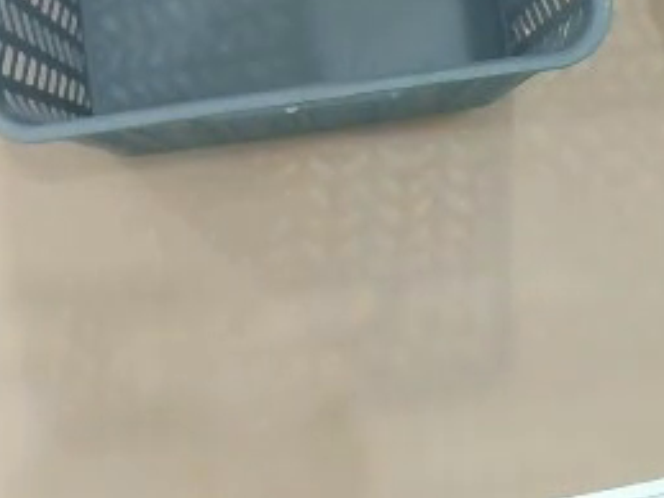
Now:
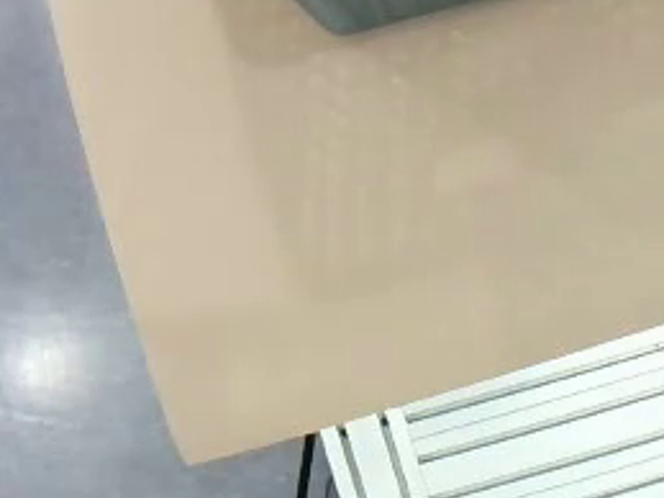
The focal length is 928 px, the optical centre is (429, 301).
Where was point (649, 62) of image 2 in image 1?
[459, 234]
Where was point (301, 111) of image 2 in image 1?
[68, 236]
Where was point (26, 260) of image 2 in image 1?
out of view
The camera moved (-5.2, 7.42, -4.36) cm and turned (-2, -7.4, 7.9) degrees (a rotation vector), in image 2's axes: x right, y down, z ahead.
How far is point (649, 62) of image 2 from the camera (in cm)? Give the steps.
In image 1: (459, 234)
Lens distortion: too large to triangulate
Depth by eye ≈ 47.0 cm
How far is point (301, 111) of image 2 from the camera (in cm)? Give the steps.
In image 1: (68, 236)
Lens distortion: too large to triangulate
Depth by eye ≈ 47.7 cm
